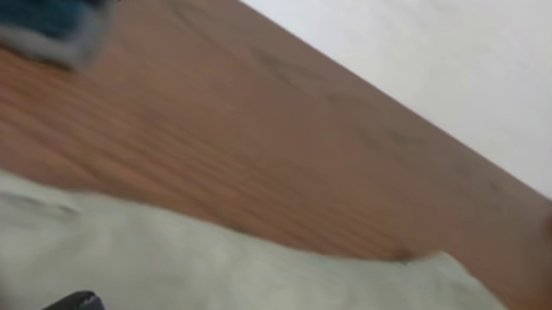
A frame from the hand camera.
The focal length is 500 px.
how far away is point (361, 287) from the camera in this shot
about 382 millimeters

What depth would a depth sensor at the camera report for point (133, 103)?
about 364 millimeters

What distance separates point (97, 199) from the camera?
about 292 millimeters

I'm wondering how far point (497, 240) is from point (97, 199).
about 505 millimeters

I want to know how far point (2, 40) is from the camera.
about 321 millimeters

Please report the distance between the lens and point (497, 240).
about 610 millimeters

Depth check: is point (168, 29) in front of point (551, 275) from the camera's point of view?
yes

